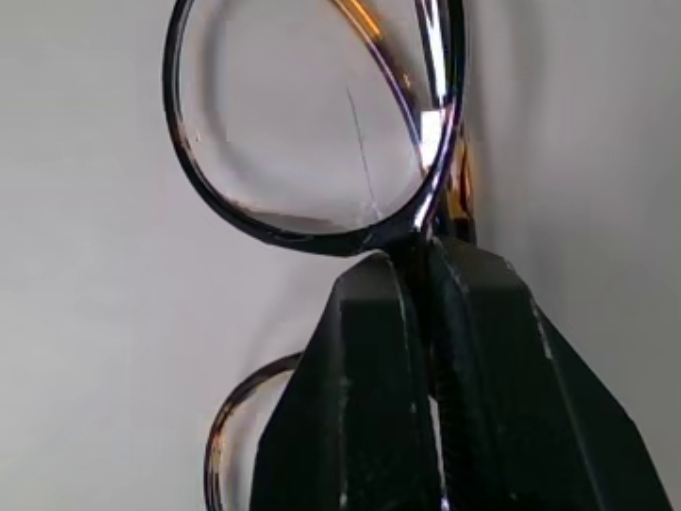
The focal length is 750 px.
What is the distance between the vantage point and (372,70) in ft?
0.40

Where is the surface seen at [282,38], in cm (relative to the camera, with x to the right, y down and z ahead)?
(-0.9, -3.6, 12.3)

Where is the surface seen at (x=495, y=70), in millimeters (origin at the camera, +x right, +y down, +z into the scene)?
(26, -31, 123)

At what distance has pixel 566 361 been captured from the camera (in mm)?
71

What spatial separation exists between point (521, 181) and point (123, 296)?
70mm

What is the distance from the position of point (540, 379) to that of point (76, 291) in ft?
0.29

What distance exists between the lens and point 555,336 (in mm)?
74

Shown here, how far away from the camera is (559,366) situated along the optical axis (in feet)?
0.23

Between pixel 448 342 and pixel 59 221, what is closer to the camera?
pixel 448 342

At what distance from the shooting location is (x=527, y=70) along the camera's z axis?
0.12 meters

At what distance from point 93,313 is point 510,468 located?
88 millimetres

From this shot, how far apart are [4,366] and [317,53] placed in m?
0.08

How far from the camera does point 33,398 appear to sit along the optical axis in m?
0.13

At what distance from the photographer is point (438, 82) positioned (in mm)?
117

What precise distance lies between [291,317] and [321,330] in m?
0.05

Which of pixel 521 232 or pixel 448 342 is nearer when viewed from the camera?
pixel 448 342

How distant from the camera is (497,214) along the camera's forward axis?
12.4 centimetres

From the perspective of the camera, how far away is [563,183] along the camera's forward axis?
124 mm

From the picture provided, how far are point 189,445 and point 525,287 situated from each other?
0.244ft

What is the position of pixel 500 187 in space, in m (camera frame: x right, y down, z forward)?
(0.027, -0.011, 0.124)
